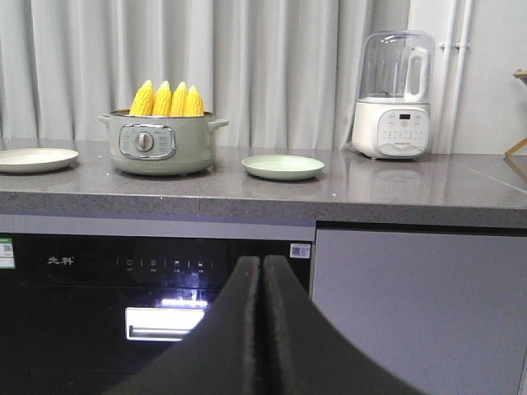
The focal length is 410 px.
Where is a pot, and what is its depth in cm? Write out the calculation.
Location: (154, 146)
Edges: (109, 141), (215, 145)
Span in the image = √((215 - 109)² + (145 - 141)²) = 106 px
Actual span ≈ 23.1 cm
Distance from the camera = focal length · actual span / span in the image = 410 · 23.1 / 106 = 89.3 cm
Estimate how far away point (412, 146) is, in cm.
117.1
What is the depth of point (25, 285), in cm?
83.1
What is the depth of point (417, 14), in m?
1.293
